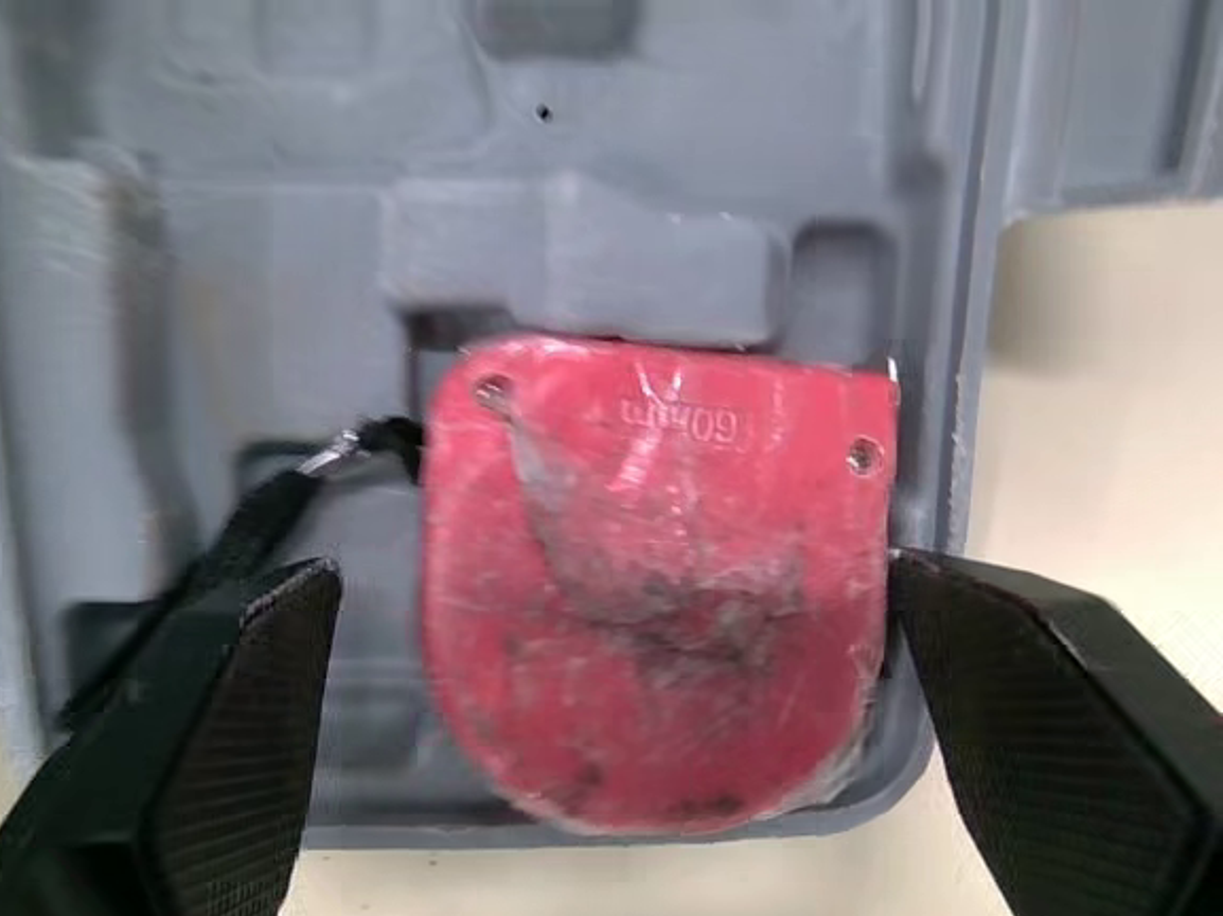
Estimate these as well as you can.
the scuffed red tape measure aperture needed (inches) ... 2.0
